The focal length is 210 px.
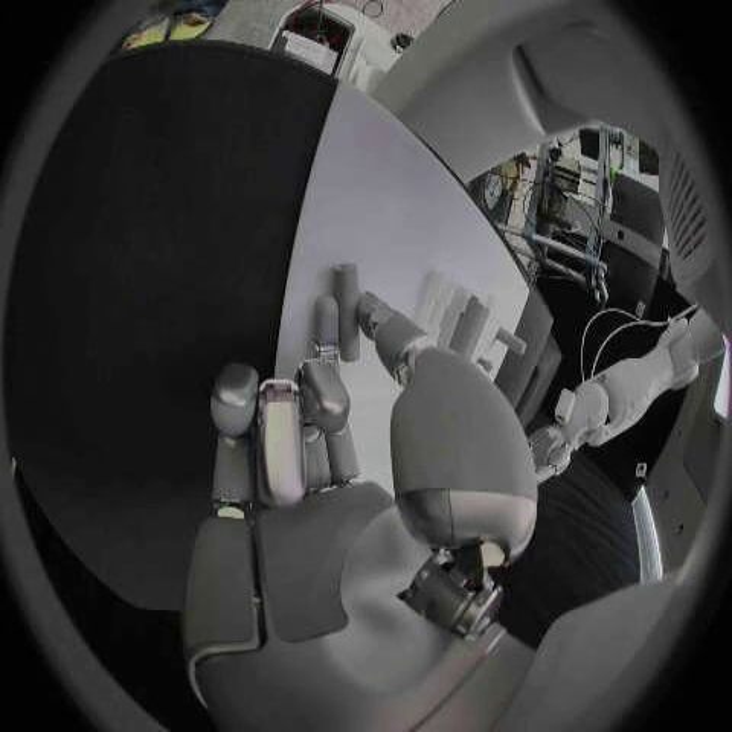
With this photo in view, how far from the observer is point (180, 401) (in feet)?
0.35

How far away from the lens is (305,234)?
103 millimetres

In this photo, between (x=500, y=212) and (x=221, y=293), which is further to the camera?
(x=500, y=212)

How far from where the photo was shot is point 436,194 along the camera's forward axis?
13.0 centimetres

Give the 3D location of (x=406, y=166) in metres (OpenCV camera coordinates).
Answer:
(0.031, -0.106, 0.111)

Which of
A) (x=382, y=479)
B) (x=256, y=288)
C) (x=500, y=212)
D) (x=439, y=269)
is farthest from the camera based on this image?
(x=500, y=212)

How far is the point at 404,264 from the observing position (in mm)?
143

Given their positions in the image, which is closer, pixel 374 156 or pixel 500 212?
pixel 374 156

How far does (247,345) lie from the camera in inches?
4.56

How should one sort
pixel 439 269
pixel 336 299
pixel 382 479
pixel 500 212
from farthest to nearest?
pixel 500 212 > pixel 382 479 > pixel 439 269 > pixel 336 299

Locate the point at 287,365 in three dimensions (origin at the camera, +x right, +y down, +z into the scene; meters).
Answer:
(-0.048, 0.000, 0.130)

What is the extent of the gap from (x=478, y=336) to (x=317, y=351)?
15.0 cm

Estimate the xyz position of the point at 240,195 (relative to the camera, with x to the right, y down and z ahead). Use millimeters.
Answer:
(-62, -70, 81)

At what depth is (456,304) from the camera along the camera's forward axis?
0.19m

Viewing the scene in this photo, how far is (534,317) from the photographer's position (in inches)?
14.73

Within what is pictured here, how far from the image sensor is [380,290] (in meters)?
0.14

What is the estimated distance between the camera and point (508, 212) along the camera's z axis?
1136 mm

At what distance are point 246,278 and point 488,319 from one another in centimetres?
26.3

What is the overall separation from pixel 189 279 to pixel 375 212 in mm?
115

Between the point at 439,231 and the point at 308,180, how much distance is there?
0.350 ft

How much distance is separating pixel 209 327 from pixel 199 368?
2.4 centimetres

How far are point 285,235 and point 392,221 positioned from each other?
0.07m

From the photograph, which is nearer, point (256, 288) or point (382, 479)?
point (256, 288)
